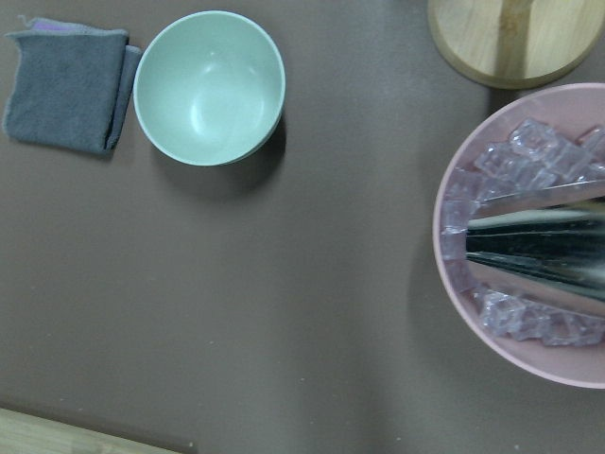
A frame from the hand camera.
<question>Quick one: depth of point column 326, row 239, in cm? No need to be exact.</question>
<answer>40 centimetres</answer>
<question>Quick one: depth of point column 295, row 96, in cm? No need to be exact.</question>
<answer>42 centimetres</answer>
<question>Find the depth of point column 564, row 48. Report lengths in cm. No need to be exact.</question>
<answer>37 centimetres</answer>
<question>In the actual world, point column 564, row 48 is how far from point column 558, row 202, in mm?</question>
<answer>169 millimetres</answer>
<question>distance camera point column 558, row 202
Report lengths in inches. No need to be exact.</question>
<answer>11 inches</answer>
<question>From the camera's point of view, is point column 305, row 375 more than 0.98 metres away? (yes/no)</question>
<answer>no</answer>
